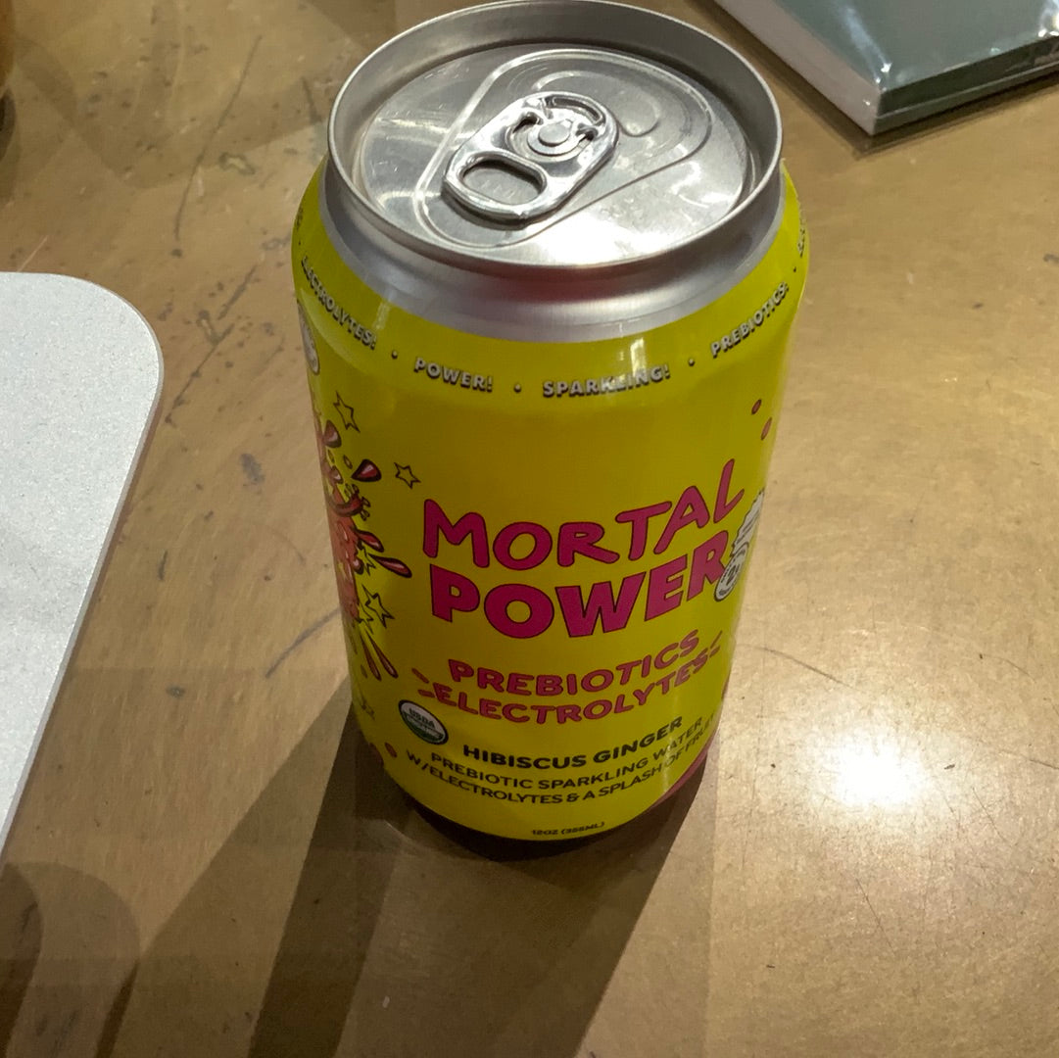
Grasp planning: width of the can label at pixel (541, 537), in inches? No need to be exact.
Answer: 3 in
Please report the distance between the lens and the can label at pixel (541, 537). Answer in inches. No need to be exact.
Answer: 10 in
